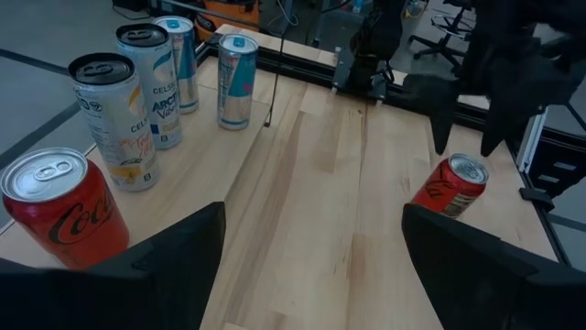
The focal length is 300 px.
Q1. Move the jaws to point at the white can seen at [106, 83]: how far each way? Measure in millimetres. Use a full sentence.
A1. To aim the arm at the white can seen at [106, 83], jog it 178 millimeters left and 36 millimeters up.

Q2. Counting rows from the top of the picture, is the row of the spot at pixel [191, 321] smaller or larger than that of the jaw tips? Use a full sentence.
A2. The row number is larger for the spot at pixel [191, 321].

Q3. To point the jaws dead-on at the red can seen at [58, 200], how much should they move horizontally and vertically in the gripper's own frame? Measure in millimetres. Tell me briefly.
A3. The gripper should go 184 millimeters left and 40 millimeters down.

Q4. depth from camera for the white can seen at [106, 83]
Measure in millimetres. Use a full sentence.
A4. The estimated depth of the white can seen at [106, 83] from the camera is 261 millimeters.

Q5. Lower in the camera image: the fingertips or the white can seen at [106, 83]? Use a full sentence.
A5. The fingertips are lower in the camera image.

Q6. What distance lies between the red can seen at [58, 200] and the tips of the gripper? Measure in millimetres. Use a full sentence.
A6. Measured at the fingertips, my distance to the red can seen at [58, 200] is 211 millimeters.

